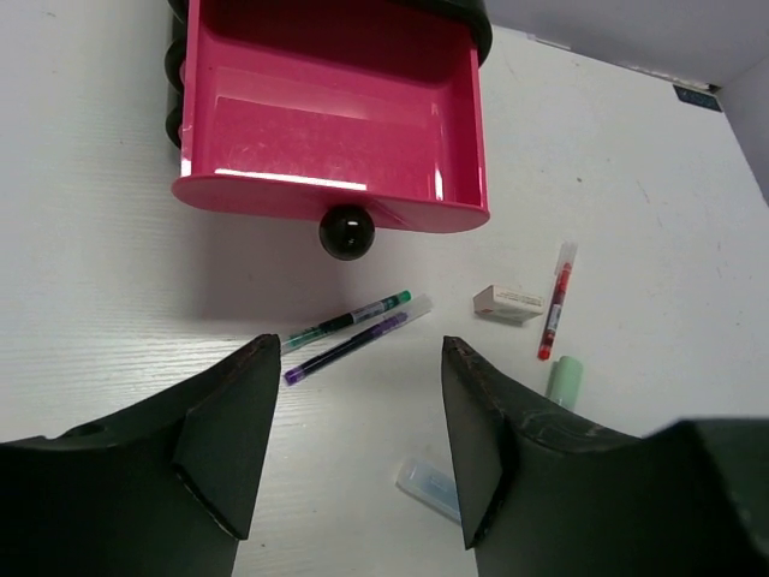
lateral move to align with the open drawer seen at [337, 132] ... 1.9 centimetres to the left.
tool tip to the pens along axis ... 13.7 centimetres.
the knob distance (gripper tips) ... 11.1 centimetres.
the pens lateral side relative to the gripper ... Left.
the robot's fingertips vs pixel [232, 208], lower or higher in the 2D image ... Lower.
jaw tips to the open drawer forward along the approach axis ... 17.5 centimetres.
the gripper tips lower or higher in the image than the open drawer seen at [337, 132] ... Lower.
